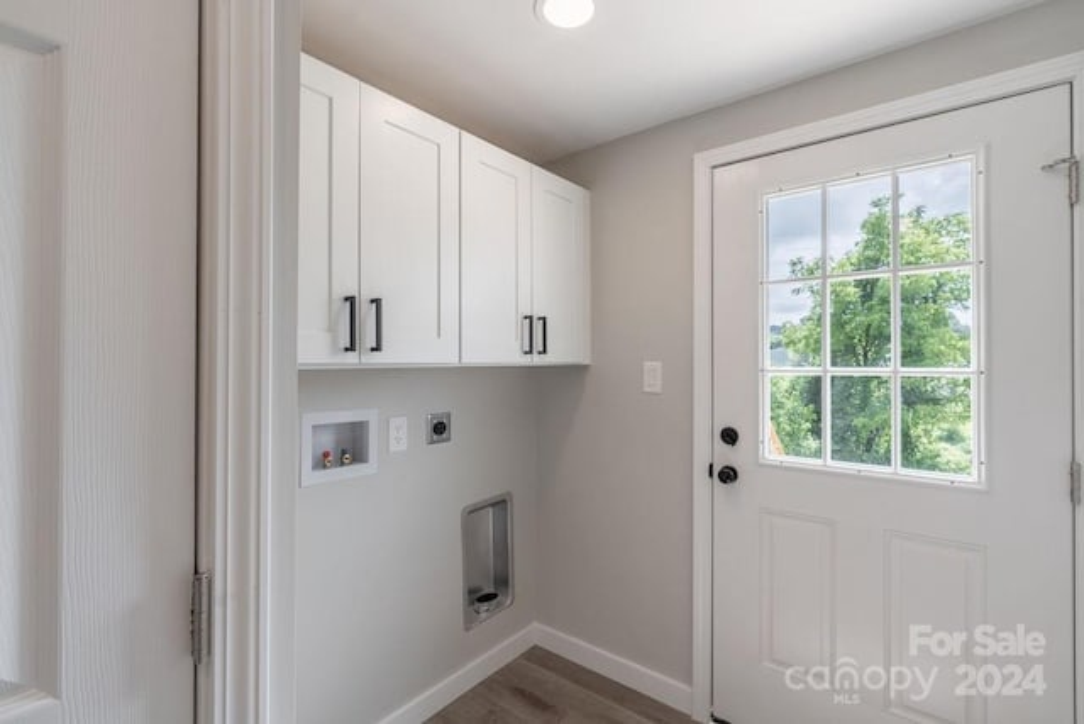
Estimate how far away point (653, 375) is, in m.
2.004
